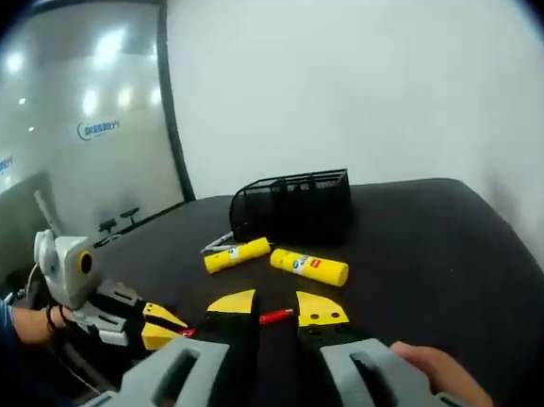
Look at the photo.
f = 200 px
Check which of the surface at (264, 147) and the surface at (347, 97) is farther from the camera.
I think the surface at (264, 147).
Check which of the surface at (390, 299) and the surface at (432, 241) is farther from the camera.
I think the surface at (432, 241).
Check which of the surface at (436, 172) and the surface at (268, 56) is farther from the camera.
I think the surface at (268, 56).
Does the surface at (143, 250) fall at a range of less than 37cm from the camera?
no
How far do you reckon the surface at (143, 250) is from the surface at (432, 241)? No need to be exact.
About 67cm apart.
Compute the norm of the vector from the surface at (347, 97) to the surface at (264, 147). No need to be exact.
Around 36cm.
